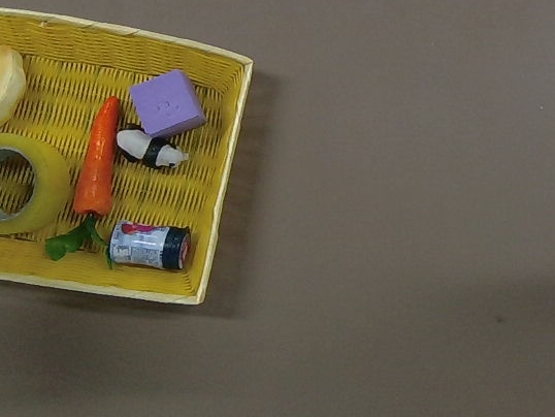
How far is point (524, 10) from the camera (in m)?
0.900
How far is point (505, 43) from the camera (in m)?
0.892
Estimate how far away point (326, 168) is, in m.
0.866
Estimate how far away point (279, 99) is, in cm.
88.4
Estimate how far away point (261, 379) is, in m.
0.834
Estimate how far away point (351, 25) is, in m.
0.896
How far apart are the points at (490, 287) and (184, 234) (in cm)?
36.7
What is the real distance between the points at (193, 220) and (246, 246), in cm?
7.0
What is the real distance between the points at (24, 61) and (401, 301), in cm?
54.0
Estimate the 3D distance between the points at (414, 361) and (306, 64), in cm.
38.5
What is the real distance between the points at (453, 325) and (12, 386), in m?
0.520
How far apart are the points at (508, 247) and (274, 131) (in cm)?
32.0
